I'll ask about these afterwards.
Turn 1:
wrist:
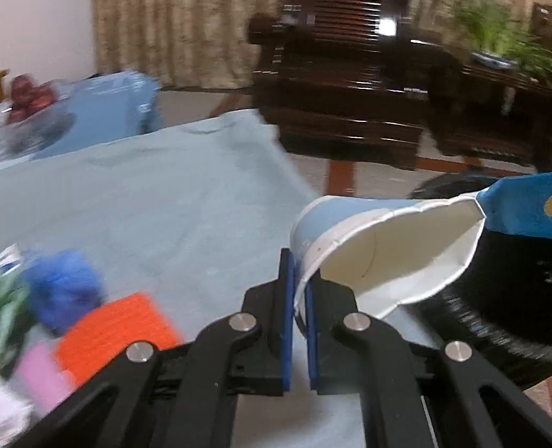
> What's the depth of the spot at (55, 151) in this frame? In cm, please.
In camera coordinates, the spot at (55, 151) has a depth of 54.6 centimetres.
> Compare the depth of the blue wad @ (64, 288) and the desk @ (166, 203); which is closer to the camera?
Looking at the blue wad @ (64, 288) and the desk @ (166, 203), the camera sits closer to the blue wad.
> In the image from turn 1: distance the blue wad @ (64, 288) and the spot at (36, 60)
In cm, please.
The direct distance between the blue wad @ (64, 288) and the spot at (36, 60) works out to 215.6 centimetres.
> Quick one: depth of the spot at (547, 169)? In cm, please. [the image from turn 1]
The picture puts the spot at (547, 169) at a depth of 133.8 centimetres.
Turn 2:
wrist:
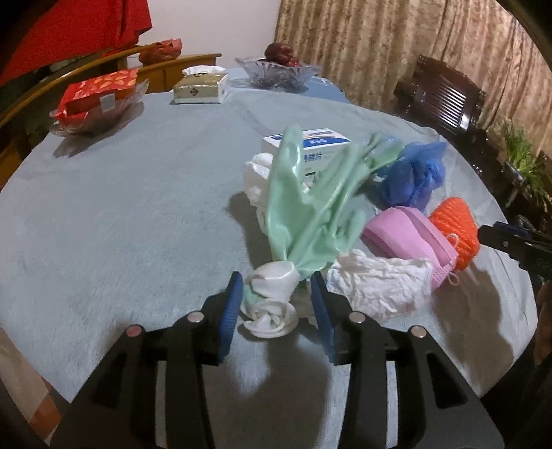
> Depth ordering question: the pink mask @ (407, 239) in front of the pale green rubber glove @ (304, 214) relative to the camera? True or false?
False
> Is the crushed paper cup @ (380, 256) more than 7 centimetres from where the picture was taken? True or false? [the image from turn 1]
True
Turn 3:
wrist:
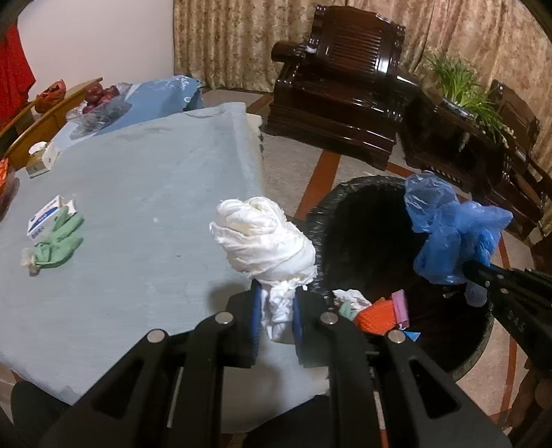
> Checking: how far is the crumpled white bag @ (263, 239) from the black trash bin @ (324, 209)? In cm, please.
Measured in 3D, the distance from the crumpled white bag @ (263, 239) to the black trash bin @ (324, 209) is 20.0 centimetres.
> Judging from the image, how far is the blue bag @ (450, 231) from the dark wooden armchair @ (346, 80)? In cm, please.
From the blue bag @ (450, 231) to the dark wooden armchair @ (346, 80) it is 169.1 centimetres.
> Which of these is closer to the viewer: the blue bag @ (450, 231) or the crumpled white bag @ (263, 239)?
Between the blue bag @ (450, 231) and the crumpled white bag @ (263, 239), the lens is nearest to the crumpled white bag.
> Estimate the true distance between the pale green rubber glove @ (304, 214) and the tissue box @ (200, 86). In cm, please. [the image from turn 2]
The vector from the pale green rubber glove @ (304, 214) to the tissue box @ (200, 86) has a length of 42.1 centimetres.
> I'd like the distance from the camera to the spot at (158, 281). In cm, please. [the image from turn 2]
Relative to the camera, the spot at (158, 281) sits at a depth of 13.7 centimetres.
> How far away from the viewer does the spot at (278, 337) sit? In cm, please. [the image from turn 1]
From where the picture was taken, the spot at (278, 337) is about 7.9 centimetres away.
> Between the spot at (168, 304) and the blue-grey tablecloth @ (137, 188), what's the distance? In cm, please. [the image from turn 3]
The distance of the spot at (168, 304) from the blue-grey tablecloth @ (137, 188) is about 22.4 centimetres.
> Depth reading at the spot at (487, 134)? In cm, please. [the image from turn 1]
The distance from the camera to the spot at (487, 134) comes out to 149.7 centimetres.
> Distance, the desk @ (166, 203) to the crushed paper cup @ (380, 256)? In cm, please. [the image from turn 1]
The actual distance between the desk @ (166, 203) and the crushed paper cup @ (380, 256) is close to 35.1 centimetres.
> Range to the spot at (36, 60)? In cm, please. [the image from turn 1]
Relative to the camera, the spot at (36, 60) sits at a depth of 150.2 centimetres.
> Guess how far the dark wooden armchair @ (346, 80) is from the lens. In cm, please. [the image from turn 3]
The picture puts the dark wooden armchair @ (346, 80) at a depth of 136.3 centimetres.
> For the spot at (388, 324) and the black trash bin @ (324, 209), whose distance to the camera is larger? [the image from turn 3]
Given the spot at (388, 324) and the black trash bin @ (324, 209), the farther one from the lens is the spot at (388, 324).
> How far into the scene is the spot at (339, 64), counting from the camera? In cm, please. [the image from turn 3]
The depth of the spot at (339, 64) is 130.7 centimetres.
